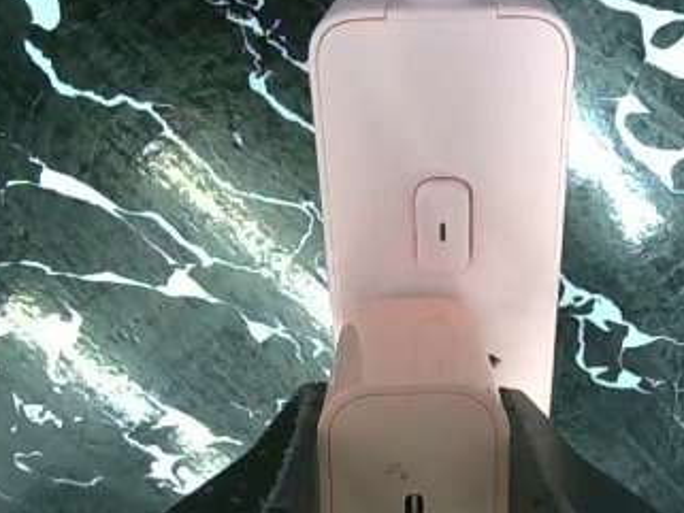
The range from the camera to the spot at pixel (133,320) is 20.0 cm.
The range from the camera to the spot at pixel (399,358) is 12.8 cm.
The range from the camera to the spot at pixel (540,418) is 12.4 cm.
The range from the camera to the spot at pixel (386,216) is 15.1 cm.
